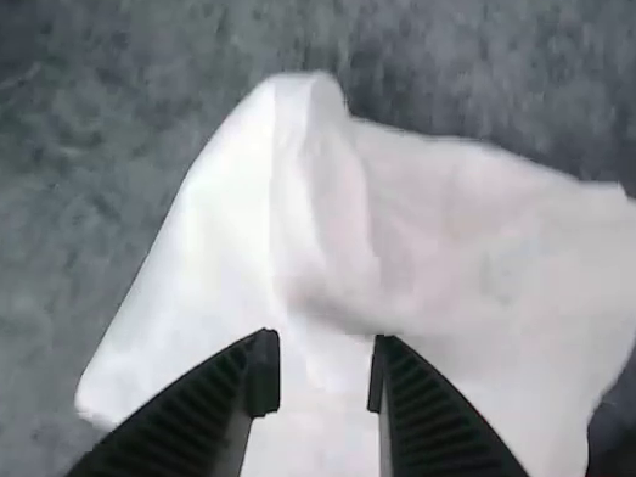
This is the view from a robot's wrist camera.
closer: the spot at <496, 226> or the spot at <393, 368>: the spot at <393, 368>
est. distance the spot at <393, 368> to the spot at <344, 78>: 100 mm
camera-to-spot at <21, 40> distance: 172 mm
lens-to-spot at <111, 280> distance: 193 mm
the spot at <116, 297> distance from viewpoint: 195 mm
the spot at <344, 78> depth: 177 mm
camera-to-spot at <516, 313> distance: 187 mm
